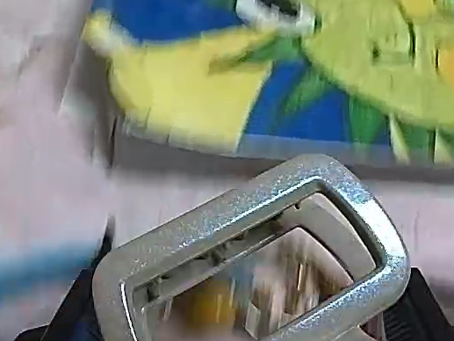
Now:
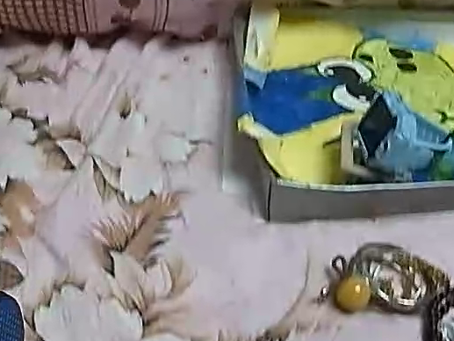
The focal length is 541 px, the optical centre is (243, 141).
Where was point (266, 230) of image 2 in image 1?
[103, 186]
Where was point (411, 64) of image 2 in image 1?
out of view
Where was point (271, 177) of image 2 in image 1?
[116, 115]
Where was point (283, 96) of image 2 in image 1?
out of view
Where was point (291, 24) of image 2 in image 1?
out of view
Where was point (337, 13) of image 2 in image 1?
out of view
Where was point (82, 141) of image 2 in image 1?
out of view
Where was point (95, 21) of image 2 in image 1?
out of view
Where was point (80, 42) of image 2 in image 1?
out of view
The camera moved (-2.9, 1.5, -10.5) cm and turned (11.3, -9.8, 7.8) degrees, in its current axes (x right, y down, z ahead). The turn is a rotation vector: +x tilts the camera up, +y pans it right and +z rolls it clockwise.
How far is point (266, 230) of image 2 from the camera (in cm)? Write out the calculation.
Same point in image 1: (103, 186)
Lens distortion: small
Without the rotation = (103, 186) rotated by (-11.3, 9.8, -7.8) degrees = (210, 307)
Disparity in y = 307 − 230 = 77 px
Pixels from centre = 307 − 141 = 166 px
Depth = (focal length × move down − pixels from centre × move ahead) ÷ disparity = (541 × 1.5 − 166 × (-10.5)) ÷ 77 = (811.5 − (-1743)) ÷ 77 = 2554.5 ÷ 77 = 33.2 cm
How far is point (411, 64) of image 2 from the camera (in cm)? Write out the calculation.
Same point in image 1: out of view, so can't triangulate
Depth ≈ 50.4 cm
